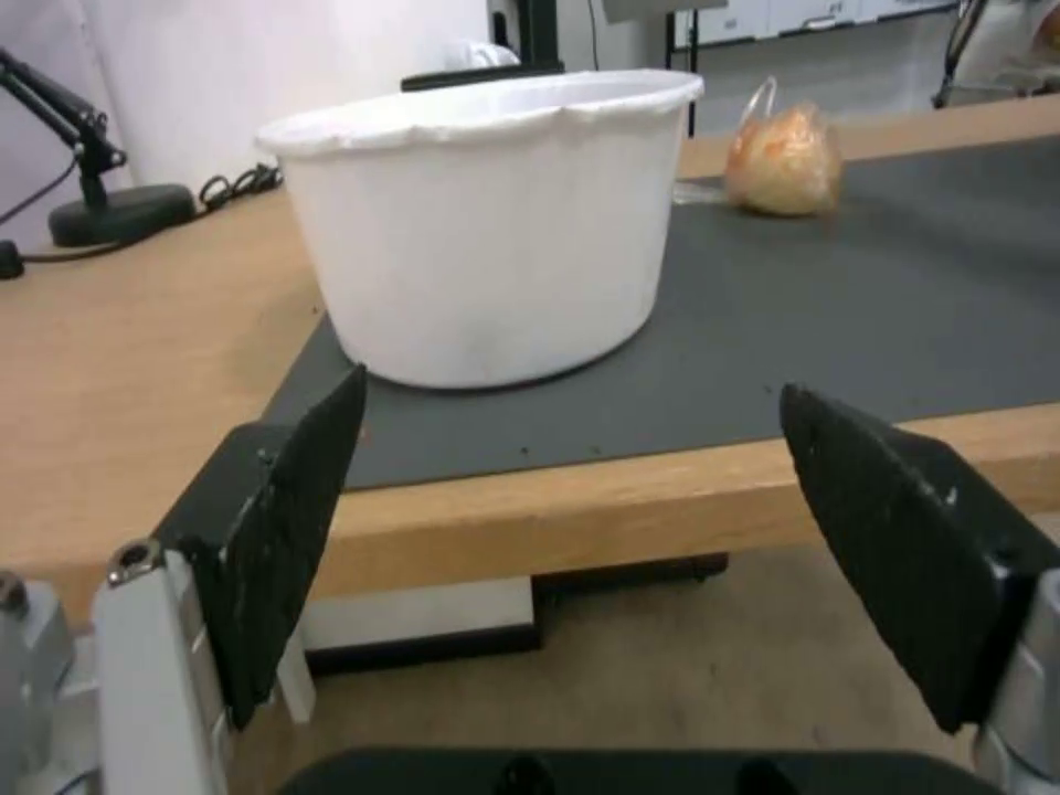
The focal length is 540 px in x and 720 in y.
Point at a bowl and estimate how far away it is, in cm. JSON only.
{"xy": [486, 220], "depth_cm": 21.4}
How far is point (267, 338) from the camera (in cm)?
34.0
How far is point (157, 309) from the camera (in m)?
0.399
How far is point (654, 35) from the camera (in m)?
2.658
